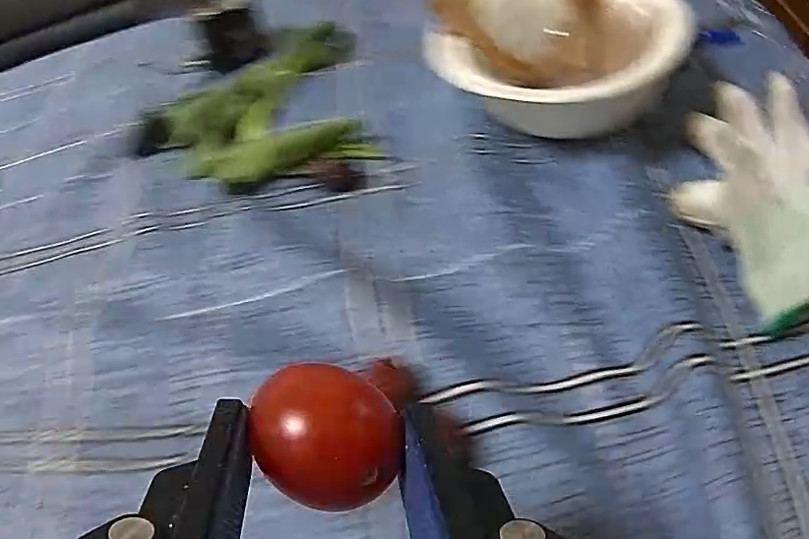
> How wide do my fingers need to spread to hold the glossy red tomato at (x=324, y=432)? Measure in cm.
3.1 centimeters
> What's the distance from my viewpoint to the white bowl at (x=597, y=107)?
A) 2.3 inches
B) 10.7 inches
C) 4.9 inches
B)
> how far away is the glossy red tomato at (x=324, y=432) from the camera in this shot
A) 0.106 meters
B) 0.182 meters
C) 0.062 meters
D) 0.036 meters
A)
